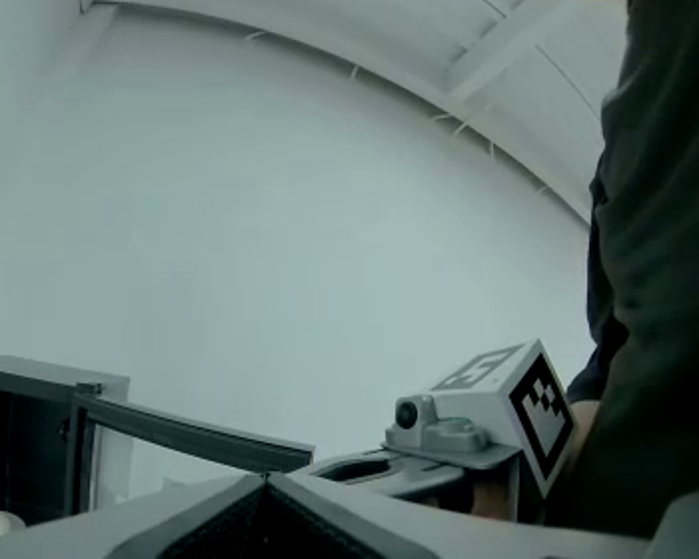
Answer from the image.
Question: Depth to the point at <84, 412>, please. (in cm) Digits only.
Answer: 31.0

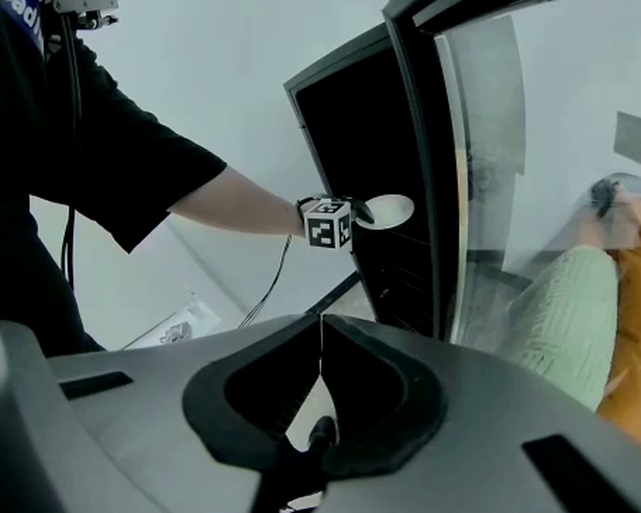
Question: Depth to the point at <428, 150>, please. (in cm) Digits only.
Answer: 18.5

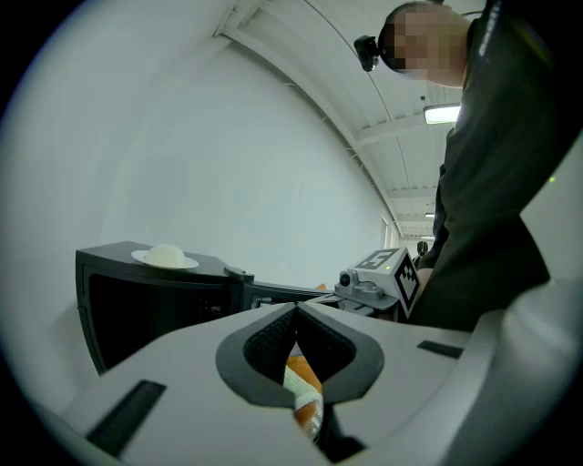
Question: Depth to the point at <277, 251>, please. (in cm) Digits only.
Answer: 105.3

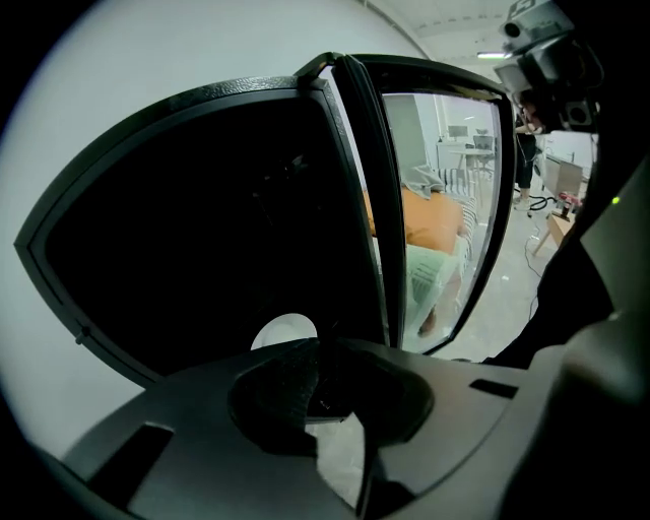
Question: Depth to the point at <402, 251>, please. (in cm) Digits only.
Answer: 23.6

